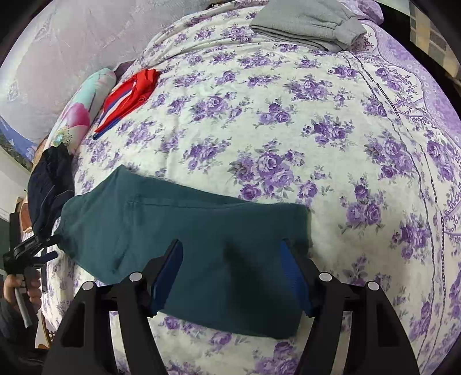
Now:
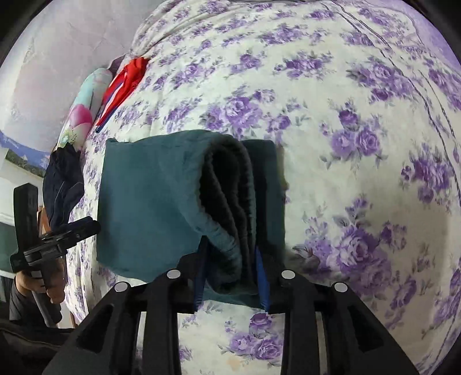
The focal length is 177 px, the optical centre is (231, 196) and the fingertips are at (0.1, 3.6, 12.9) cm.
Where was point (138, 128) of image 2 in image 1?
[151, 153]
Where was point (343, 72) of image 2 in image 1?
[362, 146]
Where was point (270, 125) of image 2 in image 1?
[301, 191]
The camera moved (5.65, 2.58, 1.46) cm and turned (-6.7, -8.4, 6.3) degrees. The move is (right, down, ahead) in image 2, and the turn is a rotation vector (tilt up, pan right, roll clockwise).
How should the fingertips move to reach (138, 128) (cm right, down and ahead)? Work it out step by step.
Same point in image 1: (151, 153)
Lens distortion: too large to triangulate
Estimated depth ~ 25.4 cm
Right of the camera ~ -15.7 cm
Down from the camera ~ -11.5 cm
From the fingertips = (right, down, depth) - fingertips = (-15.7, -11.5, 25.4) - (0.1, 3.6, 12.9) = (-15.8, -15.1, 12.5) cm
If I closed now, would that point be between the fingertips? no
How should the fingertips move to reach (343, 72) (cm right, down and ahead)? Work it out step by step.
Same point in image 1: (362, 146)
Lens distortion: too large to triangulate
Estimated depth ~ 11.1 cm
Right of the camera ~ 10.6 cm
Down from the camera ~ -11.7 cm
From the fingertips = (right, down, depth) - fingertips = (10.6, -11.7, 11.1) - (0.1, 3.6, 12.9) = (10.5, -15.3, -1.8) cm
If I closed now, would that point be between the fingertips? no
